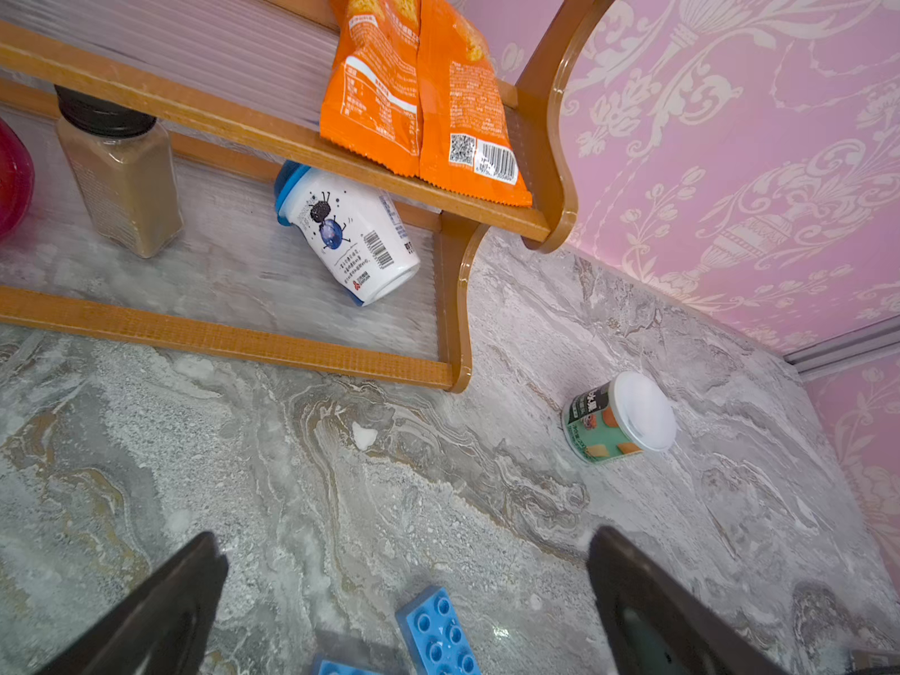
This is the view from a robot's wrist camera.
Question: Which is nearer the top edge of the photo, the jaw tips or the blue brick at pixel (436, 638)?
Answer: the jaw tips

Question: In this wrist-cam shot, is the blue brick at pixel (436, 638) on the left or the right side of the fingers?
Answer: right

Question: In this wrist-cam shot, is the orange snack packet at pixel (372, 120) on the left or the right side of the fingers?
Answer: left

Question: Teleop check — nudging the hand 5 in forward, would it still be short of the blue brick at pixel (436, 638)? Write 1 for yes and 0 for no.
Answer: 0

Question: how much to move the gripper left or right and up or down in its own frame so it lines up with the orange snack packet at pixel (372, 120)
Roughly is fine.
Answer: 2 cm to the left, 9 cm up

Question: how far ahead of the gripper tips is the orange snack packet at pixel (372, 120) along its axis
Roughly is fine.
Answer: approx. 15 cm

